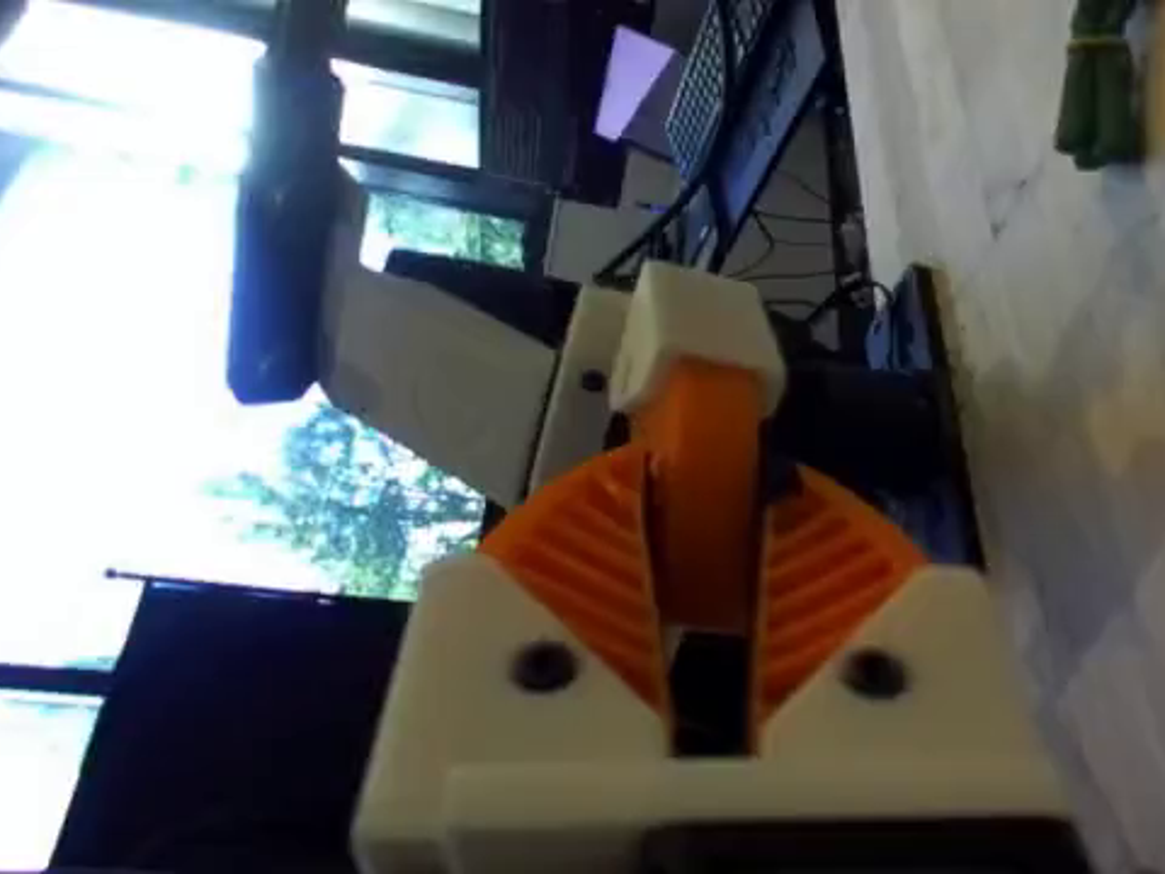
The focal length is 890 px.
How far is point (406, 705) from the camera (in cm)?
13.4
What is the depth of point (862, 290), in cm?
60.2
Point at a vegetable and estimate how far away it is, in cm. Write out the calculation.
Position in the image: (1100, 88)
Endpoints: (1064, 86), (1141, 86)
Size in the image = 1141 − 1064 = 77 px
Physical size ≈ 3.1 cm
Depth = focal length × physical size / size in the image = 890 × 3.1 / 77 = 35.8 cm
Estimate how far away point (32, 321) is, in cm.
285.1
